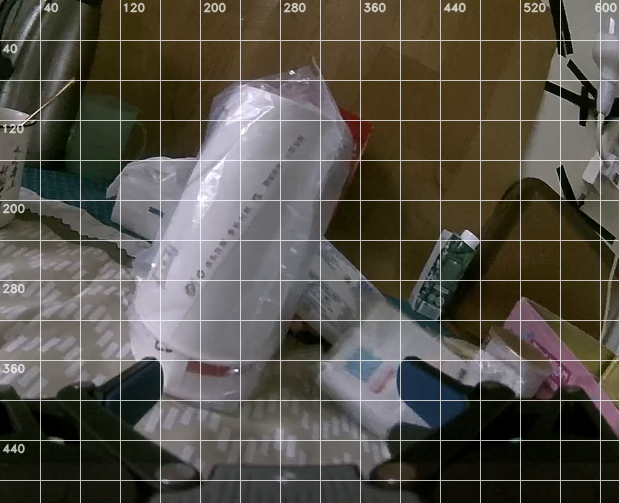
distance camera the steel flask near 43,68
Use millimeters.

324

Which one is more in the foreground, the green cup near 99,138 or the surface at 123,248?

surface at 123,248

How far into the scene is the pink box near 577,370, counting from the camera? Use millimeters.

320

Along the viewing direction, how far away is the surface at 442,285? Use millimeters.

494

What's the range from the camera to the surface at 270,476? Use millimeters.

55

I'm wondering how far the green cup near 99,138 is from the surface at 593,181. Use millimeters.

751

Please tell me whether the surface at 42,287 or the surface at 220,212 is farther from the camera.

surface at 42,287

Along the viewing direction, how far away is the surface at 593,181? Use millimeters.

488

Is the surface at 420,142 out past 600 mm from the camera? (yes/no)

No.

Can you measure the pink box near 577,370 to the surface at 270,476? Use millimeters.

414

